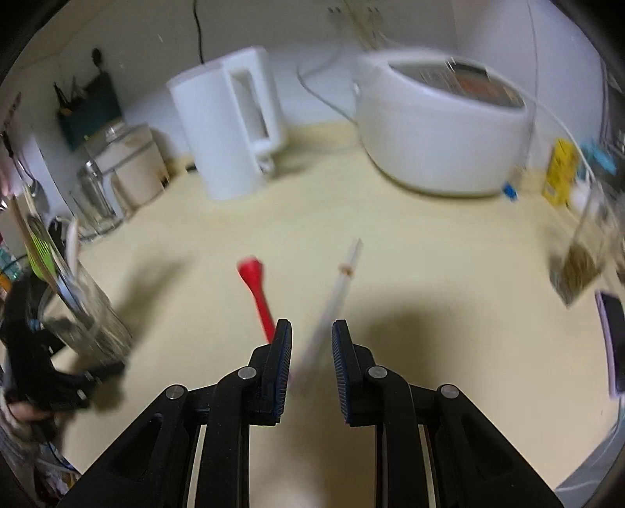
does the surface at 380,146 sit further than 56 centimeters away from the lens
(A) Yes (B) No
(B)
Along the optical axis, what's the offset from the surface at 193,77 to the surface at 296,98?
(A) 23.3 centimeters (B) 43.4 centimeters
(A)
Looking at this photo, would you say the surface at 476,331 is nearer to the camera than the surface at 410,194?
(A) No (B) Yes
(B)
